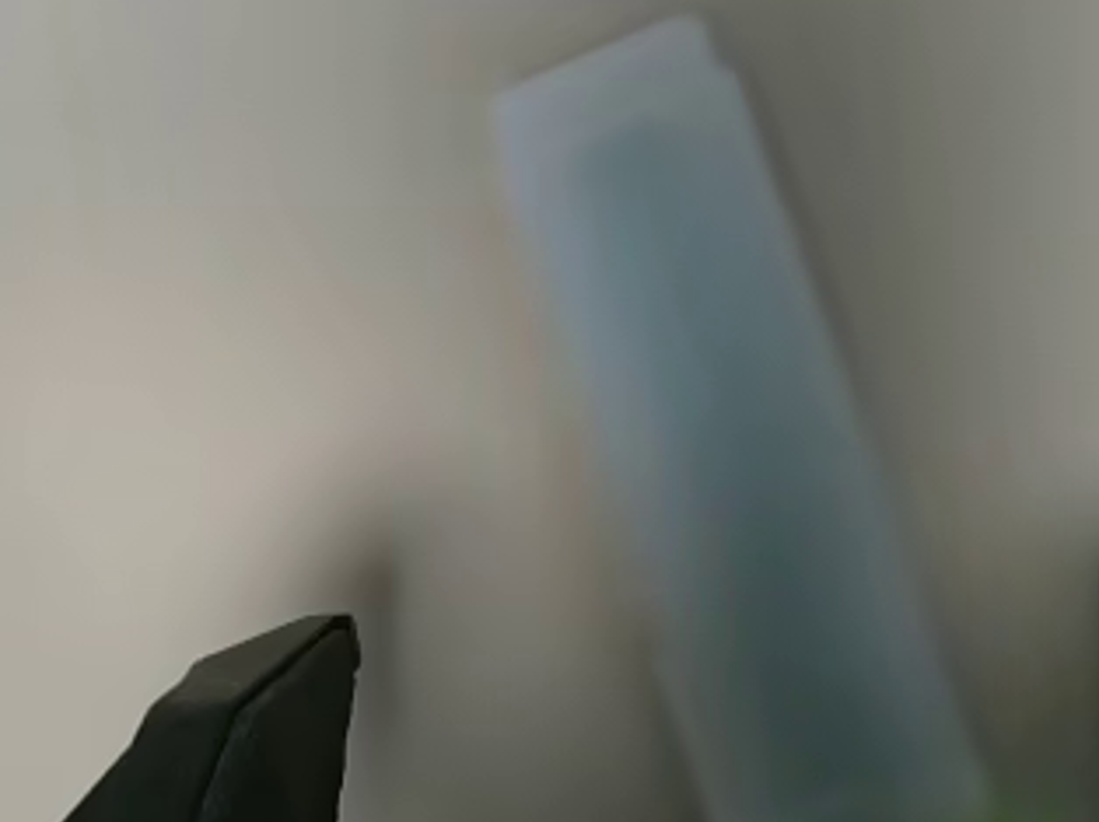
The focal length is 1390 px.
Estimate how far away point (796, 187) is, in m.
0.129
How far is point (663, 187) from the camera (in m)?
0.132
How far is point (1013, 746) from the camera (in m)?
0.131
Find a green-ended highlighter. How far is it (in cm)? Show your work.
Position in the image: (775, 561)
Endpoints: (664, 673), (914, 584)
Span in the image = √((914 - 664)² + (673 - 584)²) = 265 px
Real span ≈ 2.6 cm
Depth = focal length · real span / span in the image = 1390 · 2.6 / 265 = 13.6 cm
